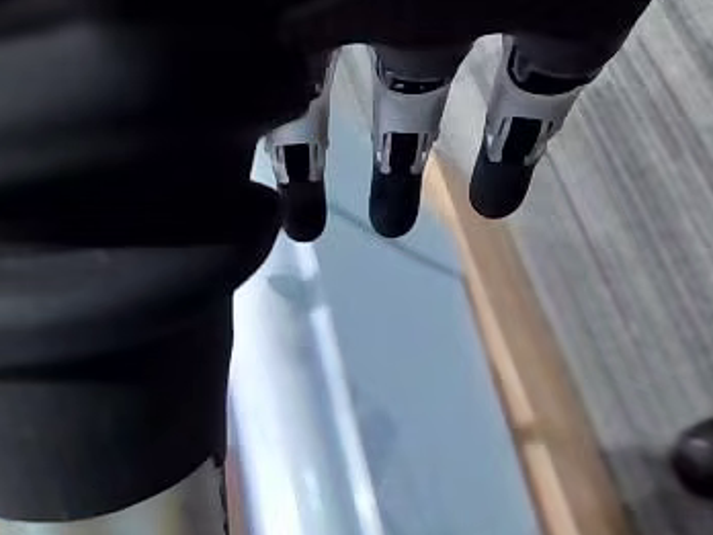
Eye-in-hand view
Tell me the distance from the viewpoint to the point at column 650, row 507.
53.9 centimeters.
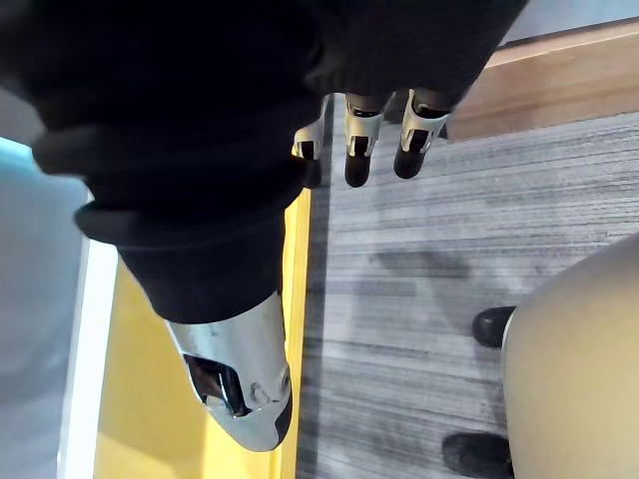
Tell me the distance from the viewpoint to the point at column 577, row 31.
34.5 centimeters.
